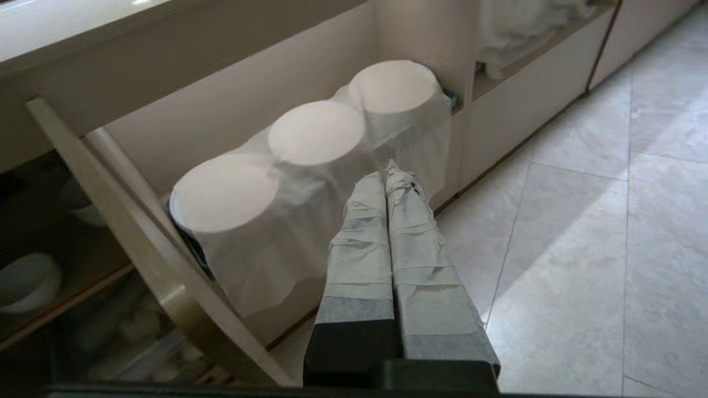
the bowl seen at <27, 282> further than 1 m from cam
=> nope
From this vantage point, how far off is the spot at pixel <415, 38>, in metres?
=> 1.066 m
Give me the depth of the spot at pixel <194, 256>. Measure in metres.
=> 0.760 m
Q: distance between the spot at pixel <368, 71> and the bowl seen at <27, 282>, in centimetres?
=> 98.3 cm
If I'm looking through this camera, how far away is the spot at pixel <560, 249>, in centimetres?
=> 118.9 cm
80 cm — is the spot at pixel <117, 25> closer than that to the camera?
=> yep
